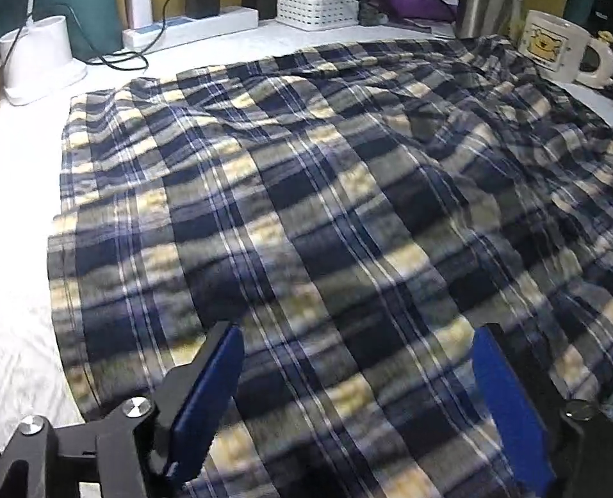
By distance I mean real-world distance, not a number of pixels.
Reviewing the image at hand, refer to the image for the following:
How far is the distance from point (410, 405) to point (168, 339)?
0.097m

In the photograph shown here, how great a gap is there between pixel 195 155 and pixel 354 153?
0.103 meters

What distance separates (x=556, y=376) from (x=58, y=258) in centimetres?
23.1

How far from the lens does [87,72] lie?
0.382 metres

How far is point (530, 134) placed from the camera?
26.7cm

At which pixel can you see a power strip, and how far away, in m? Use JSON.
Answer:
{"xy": [187, 25], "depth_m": 0.437}

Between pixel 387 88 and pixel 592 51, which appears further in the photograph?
pixel 592 51

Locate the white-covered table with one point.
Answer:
(9,162)

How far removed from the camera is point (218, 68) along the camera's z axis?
1.128 feet

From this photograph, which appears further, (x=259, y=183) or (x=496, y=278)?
(x=259, y=183)

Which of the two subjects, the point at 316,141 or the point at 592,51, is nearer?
the point at 316,141

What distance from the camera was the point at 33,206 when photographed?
213mm

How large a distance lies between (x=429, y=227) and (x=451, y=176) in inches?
1.22

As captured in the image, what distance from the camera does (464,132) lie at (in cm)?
20.7

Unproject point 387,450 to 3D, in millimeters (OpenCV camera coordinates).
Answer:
(27, 74, 128)

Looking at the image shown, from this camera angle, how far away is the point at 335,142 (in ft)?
0.639

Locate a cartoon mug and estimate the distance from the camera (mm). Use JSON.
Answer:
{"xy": [563, 51], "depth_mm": 396}

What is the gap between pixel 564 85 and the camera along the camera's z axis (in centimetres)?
42.1

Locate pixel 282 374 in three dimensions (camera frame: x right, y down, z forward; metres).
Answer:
(-0.010, 0.047, 0.144)

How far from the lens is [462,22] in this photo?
464mm
